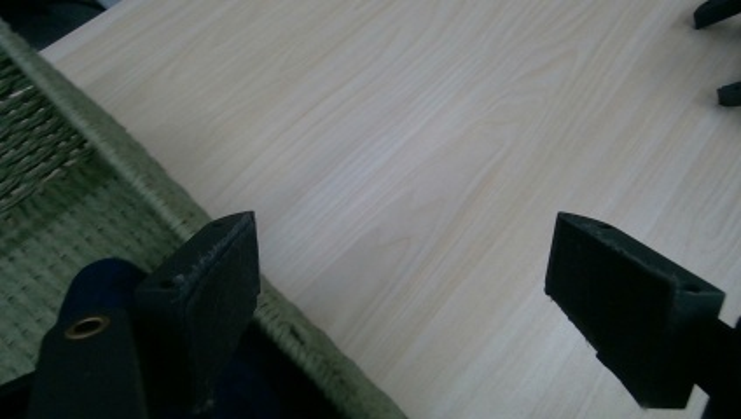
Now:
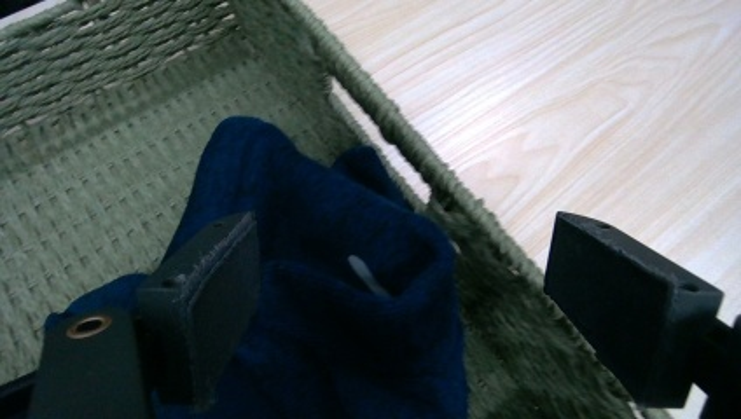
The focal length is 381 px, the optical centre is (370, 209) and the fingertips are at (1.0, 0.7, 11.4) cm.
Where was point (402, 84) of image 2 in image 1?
[288, 162]
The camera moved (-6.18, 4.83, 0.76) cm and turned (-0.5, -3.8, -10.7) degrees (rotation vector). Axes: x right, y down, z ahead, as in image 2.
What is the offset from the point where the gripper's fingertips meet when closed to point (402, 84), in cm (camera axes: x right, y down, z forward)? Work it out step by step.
Same point in image 1: (288, 162)
Lens distortion: small
Corrected for the turn = (288, 162) rotated by (0.5, 3.8, 10.7) degrees = (324, 147)
Shift in x = 324 - 402 = -78 px
Pixels from centre = 324 - 370 = -46 px
Depth = (focal length * move right - pixels from centre * move ahead) / shift = (381 * (-6.18) - (-46) * 0.76) / (-78) = (-2354.58 - (-34.96)) / (-78) = -2319.62 / (-78) = 29.7 cm
Right of the camera = (x - centre x) * depth / focal length = (402 - 370) * 29.7 / 381 = 2.5 cm
Down from the camera = (y - centre y) * depth / focal length = (84 - 209) * 29.7 / 381 = -9.7 cm
Offset = (right, down, depth) - fingertips = (2.5, -9.7, 29.7) - (1.0, 0.7, 11.4) = (1.5, -10.4, 18.3) cm
Between the fingers? no
